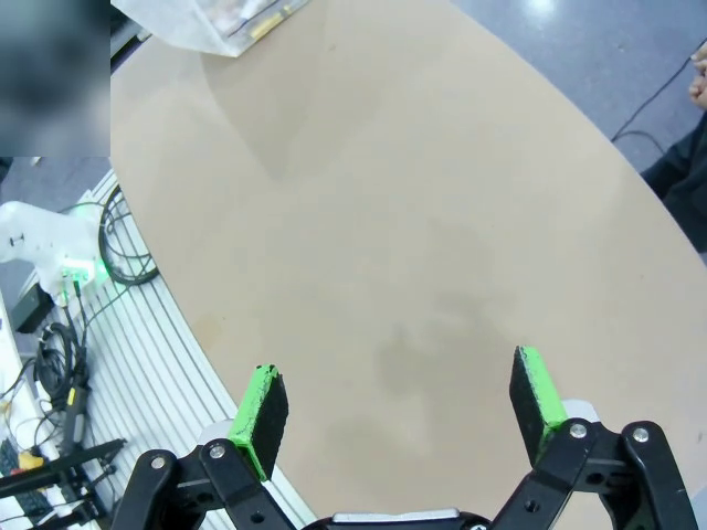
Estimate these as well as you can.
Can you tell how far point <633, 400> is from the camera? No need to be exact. 385mm
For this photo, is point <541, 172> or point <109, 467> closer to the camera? Point <541, 172>
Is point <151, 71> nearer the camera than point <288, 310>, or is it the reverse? Point <288, 310>
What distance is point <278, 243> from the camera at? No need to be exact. 508mm
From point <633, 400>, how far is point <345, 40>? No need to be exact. 635mm
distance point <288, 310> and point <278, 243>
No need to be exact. 88mm
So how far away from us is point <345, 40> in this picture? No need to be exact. 535mm
